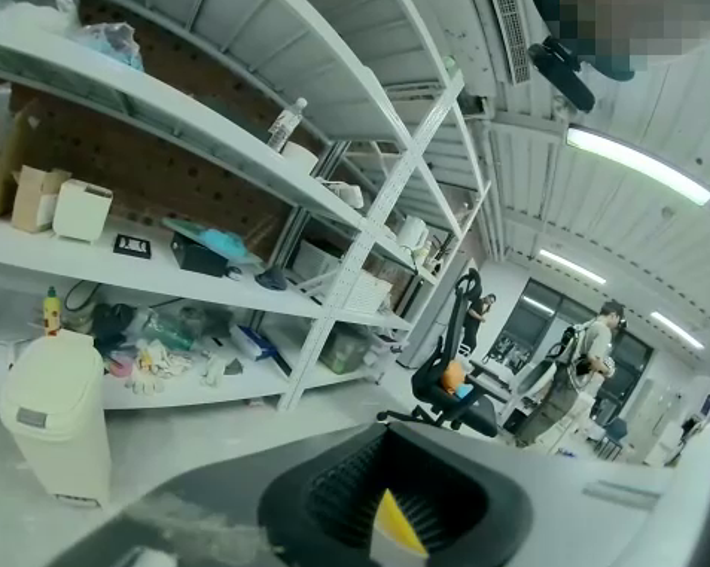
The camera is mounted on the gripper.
> Let me know the depth of the office chair at (469, 411). Answer in meters. Just the number. Answer "can't see it" if you can't see it.
0.93
> I need to know if the spot at pixel (490, 113) is closer than 0.8 metres to the camera.
No.
> Quick sanity check: the spot at pixel (450, 399) more than 2.3 metres out from the camera?
No.
